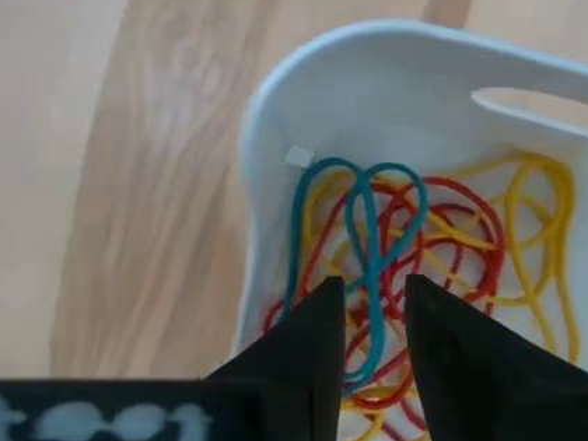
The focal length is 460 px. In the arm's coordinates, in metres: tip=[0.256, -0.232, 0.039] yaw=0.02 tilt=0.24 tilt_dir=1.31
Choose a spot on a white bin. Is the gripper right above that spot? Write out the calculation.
White bin: at (364, 100)
Where the gripper would land: (362, 264)
Error right in the image ≈ 0.001 m
Error up in the image ≈ 0.051 m
Image right, in the arm's axes = (cos(yaw), sin(yaw)) = (cos(0.02), sin(0.02)) = (1.000, 0.020)
Image up, in the arm's axes = (-sin(yaw), cos(yaw)) = (-0.020, 1.000)
Move = error right × image right + error up × image up = 0.001 × (1.000, 0.020) + 0.051 × (-0.020, 1.000) = (0.000, 0.051) m
Target = tip + move = (0.256, -0.232) + (0.000, 0.051) = (0.256, -0.181) m
Length of the move = √(0.000² + 0.051²) = 0.051 m
Lined up (within 0.02 m)? 0.051 ≥ 0.02, so no
